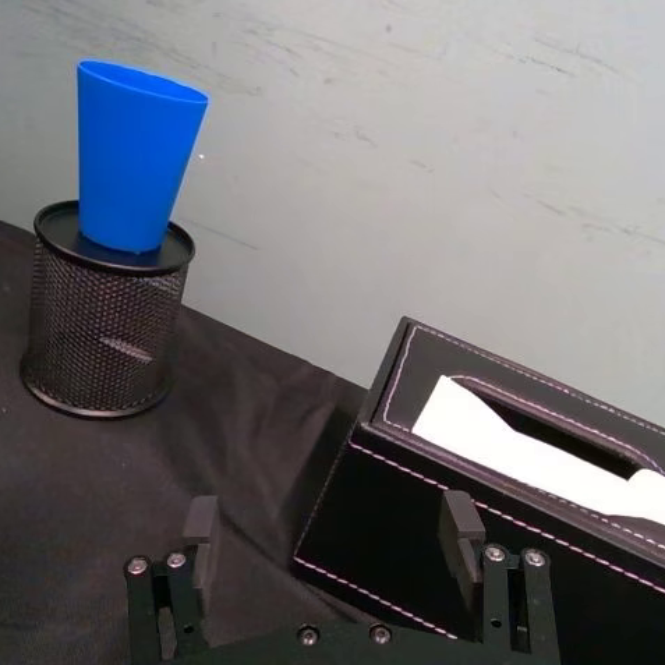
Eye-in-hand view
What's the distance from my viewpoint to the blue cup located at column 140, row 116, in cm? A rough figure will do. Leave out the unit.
24
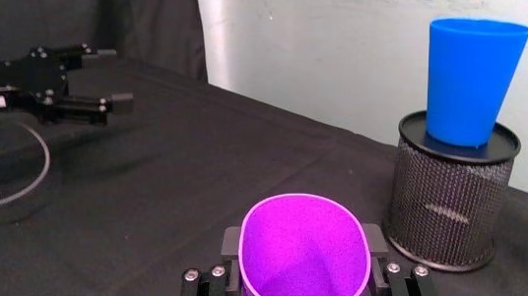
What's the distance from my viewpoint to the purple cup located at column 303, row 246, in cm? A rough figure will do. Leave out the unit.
17
